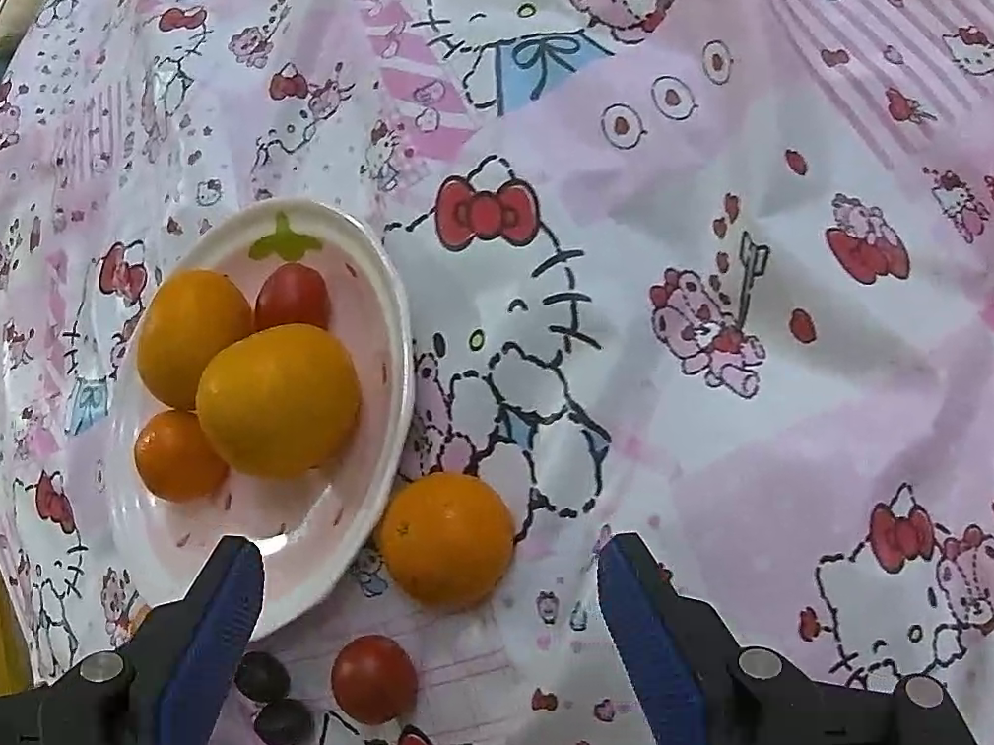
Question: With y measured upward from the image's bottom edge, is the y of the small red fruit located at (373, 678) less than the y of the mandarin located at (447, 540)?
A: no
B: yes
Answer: B

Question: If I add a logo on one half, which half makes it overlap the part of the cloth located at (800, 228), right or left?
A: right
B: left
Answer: A

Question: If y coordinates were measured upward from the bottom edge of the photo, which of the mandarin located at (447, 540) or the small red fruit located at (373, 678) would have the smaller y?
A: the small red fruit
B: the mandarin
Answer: A

